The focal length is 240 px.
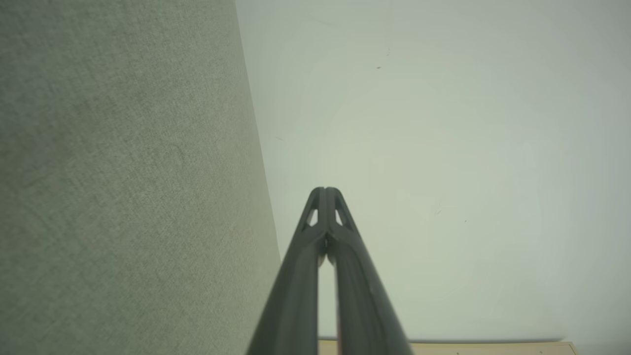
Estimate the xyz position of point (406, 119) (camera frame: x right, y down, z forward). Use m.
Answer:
(0.221, -0.118, 0.602)

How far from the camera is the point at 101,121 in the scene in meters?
0.126

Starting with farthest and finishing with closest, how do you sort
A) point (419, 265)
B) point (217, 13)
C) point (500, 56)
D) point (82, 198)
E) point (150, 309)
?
point (419, 265), point (500, 56), point (217, 13), point (150, 309), point (82, 198)

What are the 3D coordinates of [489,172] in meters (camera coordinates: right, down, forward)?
(0.471, 0.016, 0.653)

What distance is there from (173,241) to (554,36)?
753 mm

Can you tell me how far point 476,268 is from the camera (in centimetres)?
83.9

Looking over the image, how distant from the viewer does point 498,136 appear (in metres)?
0.603

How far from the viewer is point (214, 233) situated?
0.816ft

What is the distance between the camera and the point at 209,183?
0.774 ft

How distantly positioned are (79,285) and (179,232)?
0.255 feet

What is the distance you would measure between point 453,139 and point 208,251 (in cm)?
61.6

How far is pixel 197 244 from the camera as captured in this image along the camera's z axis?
0.219 meters

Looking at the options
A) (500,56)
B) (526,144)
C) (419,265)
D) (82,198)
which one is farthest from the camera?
(419,265)

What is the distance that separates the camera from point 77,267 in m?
0.116

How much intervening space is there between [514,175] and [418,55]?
0.440m

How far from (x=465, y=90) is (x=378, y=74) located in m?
0.207

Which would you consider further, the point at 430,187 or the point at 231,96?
the point at 430,187

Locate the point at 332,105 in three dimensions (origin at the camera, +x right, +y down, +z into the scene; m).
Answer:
(0.035, -0.150, 0.587)

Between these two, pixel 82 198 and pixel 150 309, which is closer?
pixel 82 198

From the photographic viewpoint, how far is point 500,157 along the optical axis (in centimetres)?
63.1

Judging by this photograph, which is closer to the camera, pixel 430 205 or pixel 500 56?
pixel 500 56

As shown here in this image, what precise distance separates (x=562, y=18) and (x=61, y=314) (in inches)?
31.73

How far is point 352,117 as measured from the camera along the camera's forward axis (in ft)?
1.974
